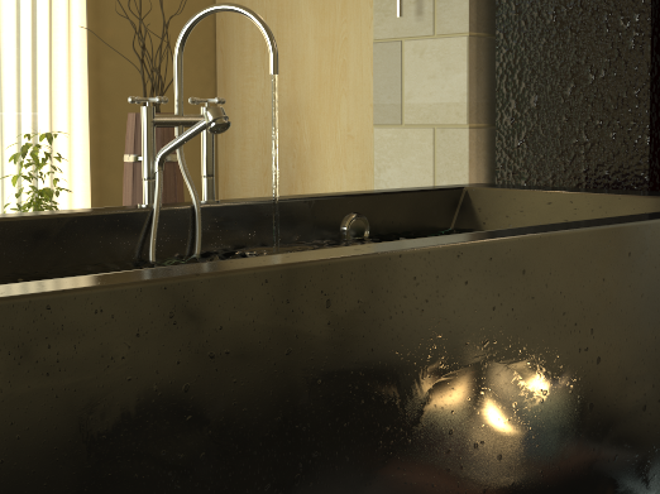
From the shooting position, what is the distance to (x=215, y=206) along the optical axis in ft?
8.64

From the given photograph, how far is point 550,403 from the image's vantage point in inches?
76.5

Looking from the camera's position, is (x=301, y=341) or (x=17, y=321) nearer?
(x=17, y=321)

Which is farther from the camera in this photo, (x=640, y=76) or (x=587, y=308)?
(x=640, y=76)

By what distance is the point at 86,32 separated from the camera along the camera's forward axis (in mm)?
4801

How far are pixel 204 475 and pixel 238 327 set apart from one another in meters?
0.19

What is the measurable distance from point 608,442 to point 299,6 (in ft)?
10.4

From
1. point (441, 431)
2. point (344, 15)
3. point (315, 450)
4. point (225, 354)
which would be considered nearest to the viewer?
point (225, 354)

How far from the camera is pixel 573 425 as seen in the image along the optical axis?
1.99 meters

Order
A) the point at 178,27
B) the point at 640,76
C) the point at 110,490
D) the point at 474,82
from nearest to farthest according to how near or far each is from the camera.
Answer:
1. the point at 110,490
2. the point at 640,76
3. the point at 474,82
4. the point at 178,27

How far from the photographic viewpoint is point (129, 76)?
501 cm

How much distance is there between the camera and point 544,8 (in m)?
3.50

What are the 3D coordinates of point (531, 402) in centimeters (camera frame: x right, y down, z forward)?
(34, 26, 191)

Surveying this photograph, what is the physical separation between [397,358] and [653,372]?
0.72m

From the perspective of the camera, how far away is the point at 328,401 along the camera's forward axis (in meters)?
1.59

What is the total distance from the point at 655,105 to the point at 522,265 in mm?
1610

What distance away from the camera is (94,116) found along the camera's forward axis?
16.1 ft

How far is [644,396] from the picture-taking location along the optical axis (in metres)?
2.15

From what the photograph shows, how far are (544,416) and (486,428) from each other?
0.16m

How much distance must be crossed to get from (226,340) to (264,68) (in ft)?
12.2

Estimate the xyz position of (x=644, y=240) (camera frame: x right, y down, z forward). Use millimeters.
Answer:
(598, -12, 2108)

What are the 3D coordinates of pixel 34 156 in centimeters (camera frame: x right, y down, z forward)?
(-105, -32, 403)

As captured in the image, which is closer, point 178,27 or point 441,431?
point 441,431
